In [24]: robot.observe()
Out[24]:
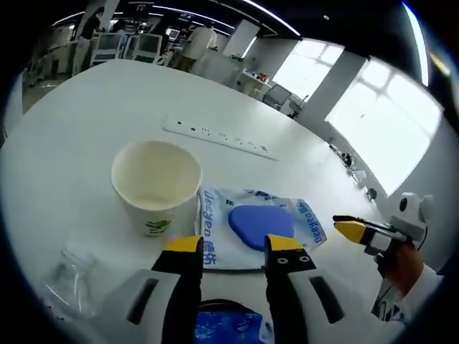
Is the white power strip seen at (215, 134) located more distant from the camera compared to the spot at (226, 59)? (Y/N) N
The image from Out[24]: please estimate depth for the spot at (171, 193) Estimated at 0.147 m.
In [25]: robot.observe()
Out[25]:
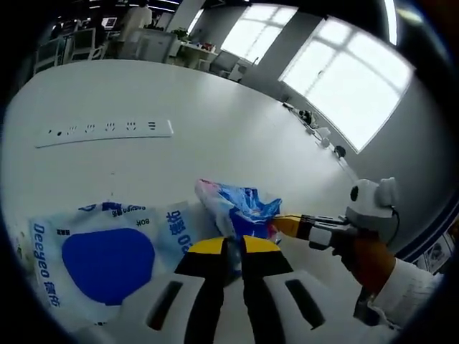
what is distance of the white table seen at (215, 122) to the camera 0.369 m, roughly.
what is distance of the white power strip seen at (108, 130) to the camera 0.187 m.
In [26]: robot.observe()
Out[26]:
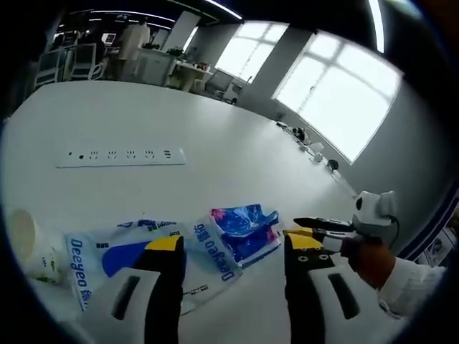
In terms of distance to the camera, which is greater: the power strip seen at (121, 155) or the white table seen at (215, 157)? The white table, I'd say.
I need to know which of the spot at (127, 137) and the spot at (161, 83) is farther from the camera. That would be the spot at (161, 83).
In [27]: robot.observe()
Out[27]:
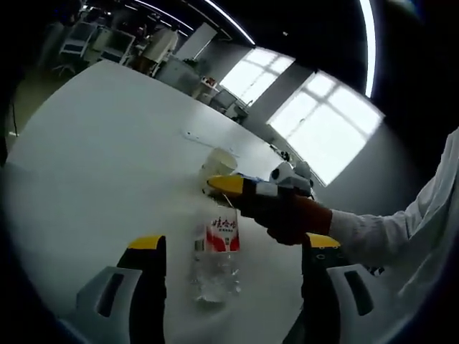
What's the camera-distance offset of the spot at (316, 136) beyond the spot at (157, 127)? Something like 1.975 m.
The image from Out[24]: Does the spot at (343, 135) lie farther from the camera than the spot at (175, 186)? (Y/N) Y
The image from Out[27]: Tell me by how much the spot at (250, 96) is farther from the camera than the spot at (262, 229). 3.052 m farther.
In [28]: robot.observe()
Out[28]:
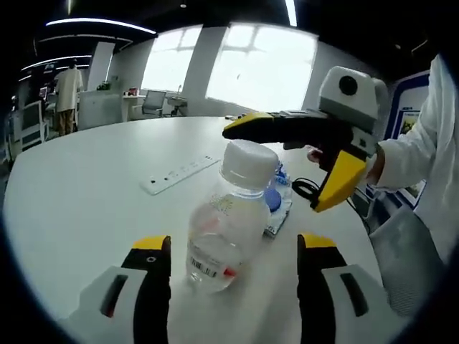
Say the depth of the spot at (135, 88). Maybe 2.529 m.
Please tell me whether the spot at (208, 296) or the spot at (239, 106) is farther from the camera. I think the spot at (239, 106).
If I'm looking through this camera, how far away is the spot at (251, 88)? About 2.318 m from the camera.
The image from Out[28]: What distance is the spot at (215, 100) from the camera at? Estimated at 2.613 m.
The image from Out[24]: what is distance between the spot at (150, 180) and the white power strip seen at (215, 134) Just about 0.223 m.
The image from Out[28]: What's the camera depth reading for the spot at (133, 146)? About 0.429 m.
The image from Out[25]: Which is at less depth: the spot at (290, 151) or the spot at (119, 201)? The spot at (119, 201) is nearer.
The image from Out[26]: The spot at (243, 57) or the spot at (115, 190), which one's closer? The spot at (115, 190).
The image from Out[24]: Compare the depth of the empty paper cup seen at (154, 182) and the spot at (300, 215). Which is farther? The spot at (300, 215) is the more distant one.
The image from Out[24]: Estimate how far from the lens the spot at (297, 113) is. 2.559 m or so.
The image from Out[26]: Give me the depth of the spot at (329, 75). Depth: 1.618 m.
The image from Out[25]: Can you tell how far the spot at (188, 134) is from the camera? Roughly 0.285 m.
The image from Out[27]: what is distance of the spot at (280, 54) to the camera I'd estimate 2.944 m.
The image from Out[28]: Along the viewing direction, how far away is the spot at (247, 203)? Looks like 0.086 m.
